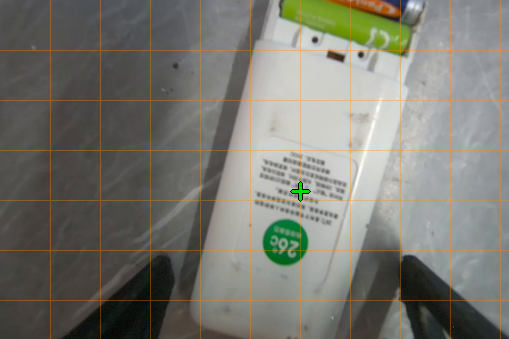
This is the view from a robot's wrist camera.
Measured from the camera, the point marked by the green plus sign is 7.8cm away.
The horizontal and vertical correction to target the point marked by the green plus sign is 0.5cm to the right and 3.7cm up.
